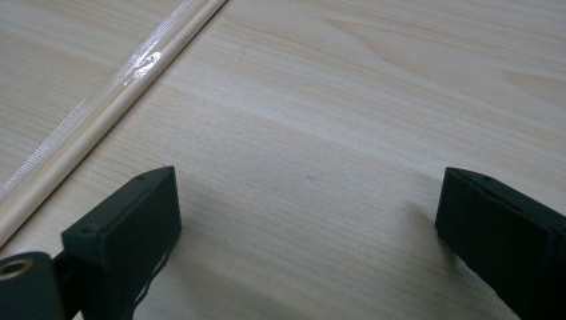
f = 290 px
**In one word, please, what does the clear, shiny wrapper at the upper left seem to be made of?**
Plastic

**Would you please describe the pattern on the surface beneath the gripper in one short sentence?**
It has a pale wood-grain pattern.

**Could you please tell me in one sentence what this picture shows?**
Two dark gripper fingers are held open over a pale wood-grain surface, with a long, thin, light-coloured stick in a clear wrapper lying at the upper left.

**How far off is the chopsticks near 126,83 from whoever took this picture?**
about 13.2 cm

